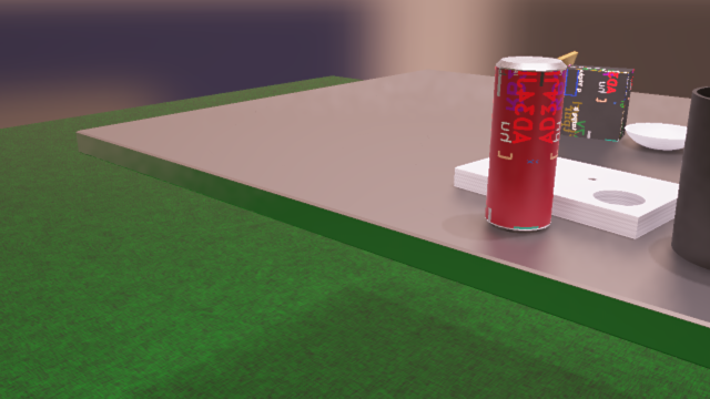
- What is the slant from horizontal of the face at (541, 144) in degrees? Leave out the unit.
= 90
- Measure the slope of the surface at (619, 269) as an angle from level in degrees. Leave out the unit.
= 0
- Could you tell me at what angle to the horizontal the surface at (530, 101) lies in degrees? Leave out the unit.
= 90
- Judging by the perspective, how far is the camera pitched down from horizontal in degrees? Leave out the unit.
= 19
